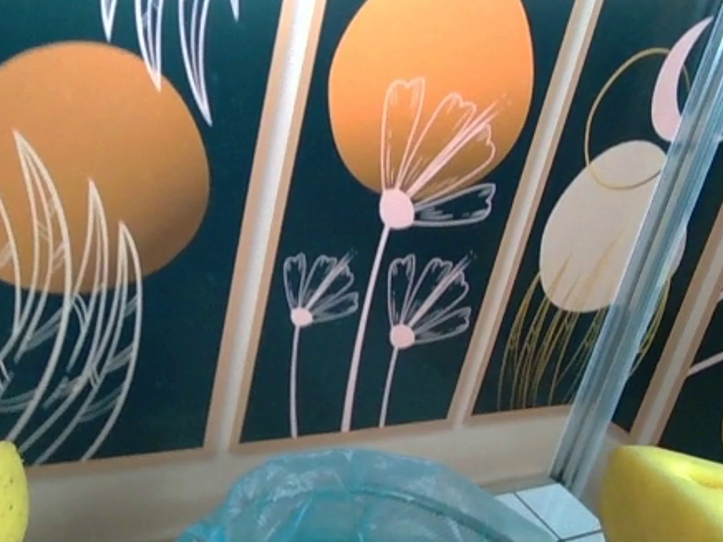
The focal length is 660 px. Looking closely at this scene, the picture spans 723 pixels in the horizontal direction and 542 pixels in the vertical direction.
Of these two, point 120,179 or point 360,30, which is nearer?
point 120,179

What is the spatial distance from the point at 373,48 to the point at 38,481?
0.555 m

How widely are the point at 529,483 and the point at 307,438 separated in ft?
1.374

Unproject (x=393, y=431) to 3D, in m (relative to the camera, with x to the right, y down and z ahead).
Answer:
(0.041, 0.212, 0.887)

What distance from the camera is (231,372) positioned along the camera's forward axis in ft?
2.353

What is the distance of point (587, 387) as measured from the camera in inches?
41.50

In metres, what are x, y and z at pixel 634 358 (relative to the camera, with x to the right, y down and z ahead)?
(0.403, 0.129, 1.017)

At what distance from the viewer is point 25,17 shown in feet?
1.578

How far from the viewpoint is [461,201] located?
783mm

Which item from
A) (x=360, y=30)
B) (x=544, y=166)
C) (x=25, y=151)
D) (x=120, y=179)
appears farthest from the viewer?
(x=544, y=166)

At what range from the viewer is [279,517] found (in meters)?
0.442

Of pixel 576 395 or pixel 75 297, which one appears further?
pixel 576 395

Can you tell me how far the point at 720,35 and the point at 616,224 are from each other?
274mm

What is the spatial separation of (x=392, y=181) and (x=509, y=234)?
0.204 meters

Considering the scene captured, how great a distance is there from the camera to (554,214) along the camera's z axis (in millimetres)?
870

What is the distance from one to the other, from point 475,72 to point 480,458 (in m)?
0.574

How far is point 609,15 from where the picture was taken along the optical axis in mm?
778

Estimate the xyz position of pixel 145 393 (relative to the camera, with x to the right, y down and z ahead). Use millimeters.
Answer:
(-226, 128, 674)

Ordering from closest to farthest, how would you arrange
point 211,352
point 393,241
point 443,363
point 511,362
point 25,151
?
point 25,151 < point 211,352 < point 393,241 < point 443,363 < point 511,362

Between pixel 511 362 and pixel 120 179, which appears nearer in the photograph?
pixel 120 179

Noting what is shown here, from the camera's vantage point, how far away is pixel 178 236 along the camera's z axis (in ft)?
2.038

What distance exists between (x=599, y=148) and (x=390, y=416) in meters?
0.439

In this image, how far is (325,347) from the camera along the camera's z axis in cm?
77.0
